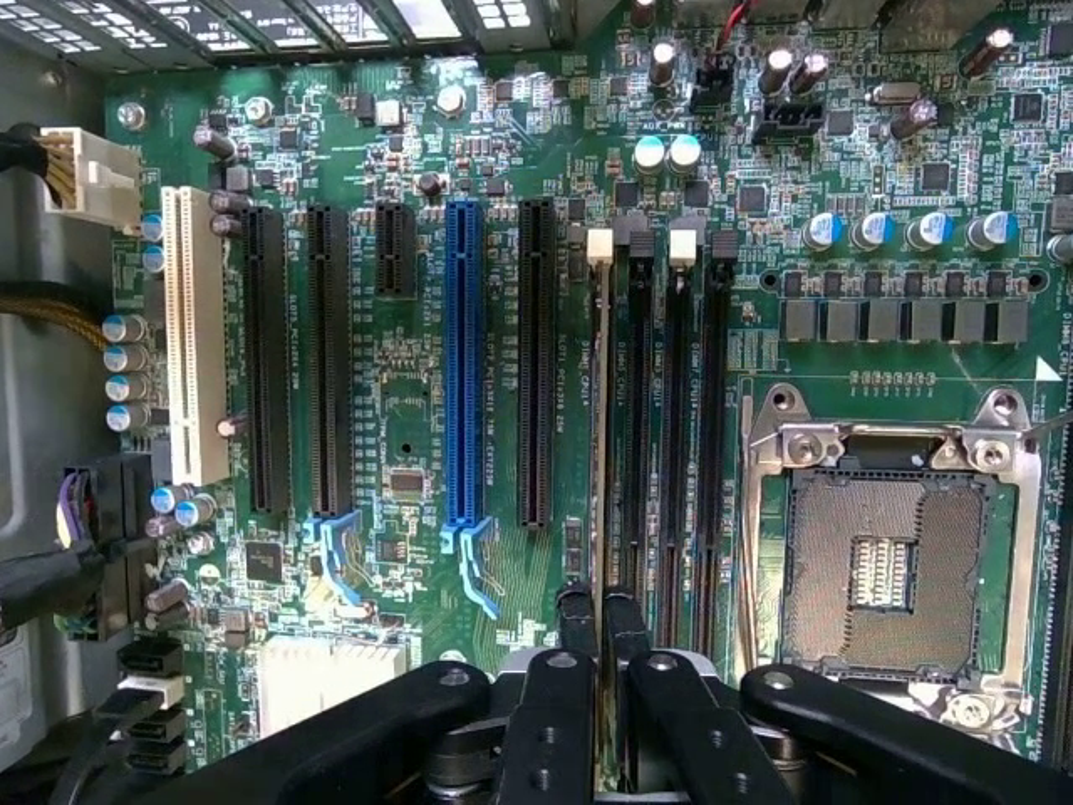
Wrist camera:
Question: Is pulling the ram to the right in the photo a way to move it away from the empty processor socket?
Answer: no

Question: If the arm adds an item to the right end of the row formed by the empty processor socket and the ram, which one does it go next to, the ram or the empty processor socket?
Answer: the empty processor socket

